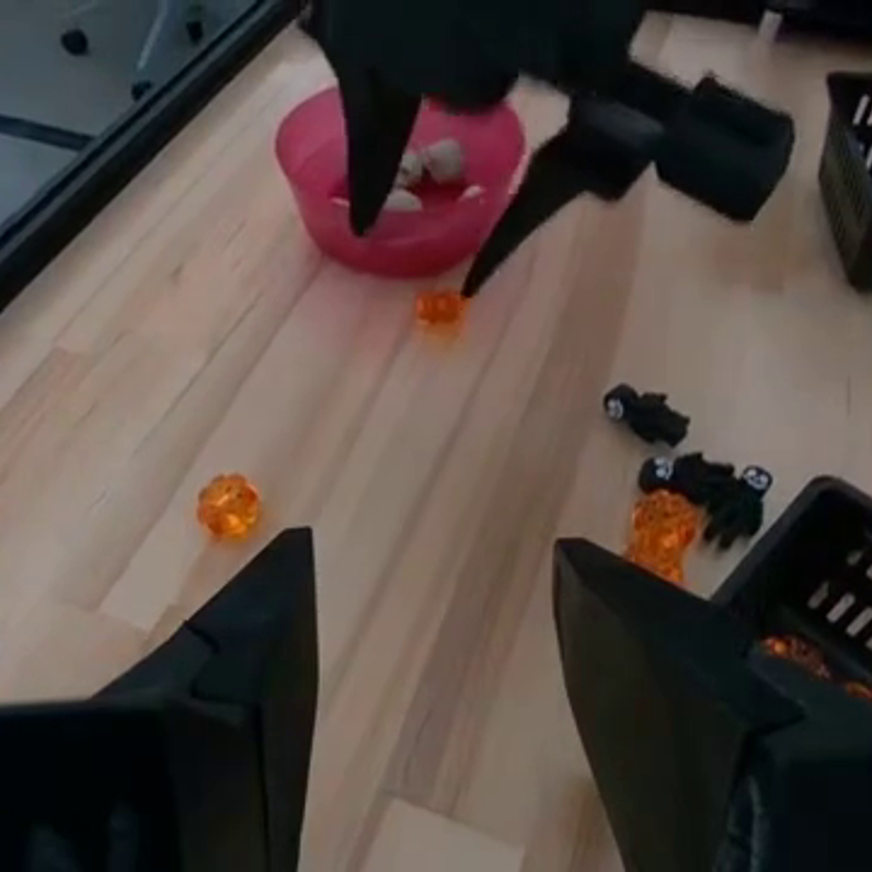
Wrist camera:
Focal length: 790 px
**How much distance separates the camera from the pink bowl? Use millimetres. A rough figure will do. Answer in a sentence.**
The depth at the pink bowl is 359 millimetres.

**Any idea how wide the orange bead near column 226, row 500 is? Use millimetres. A rough figure will do. Answer in a sentence.**
In reality, the orange bead near column 226, row 500 is 23 millimetres wide.

**Range to the orange bead near column 226, row 500? Use millimetres. A rough figure will do. Answer in a sentence.**
The orange bead near column 226, row 500 is at a depth of 289 millimetres.

